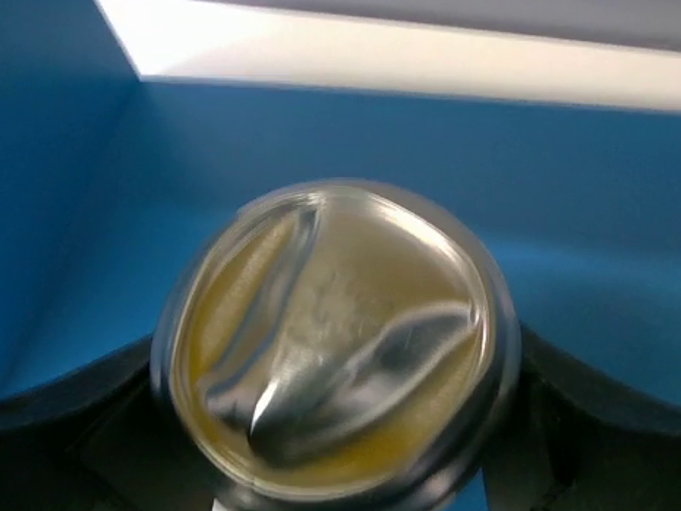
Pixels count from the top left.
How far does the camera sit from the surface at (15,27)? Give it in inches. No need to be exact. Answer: about 9 in
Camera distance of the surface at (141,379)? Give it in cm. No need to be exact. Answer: about 9 cm
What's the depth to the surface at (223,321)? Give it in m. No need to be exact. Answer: about 0.10 m
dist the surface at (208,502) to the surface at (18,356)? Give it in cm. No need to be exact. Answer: about 17 cm
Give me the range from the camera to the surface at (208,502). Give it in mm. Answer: about 113 mm
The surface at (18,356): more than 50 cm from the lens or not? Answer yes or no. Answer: no
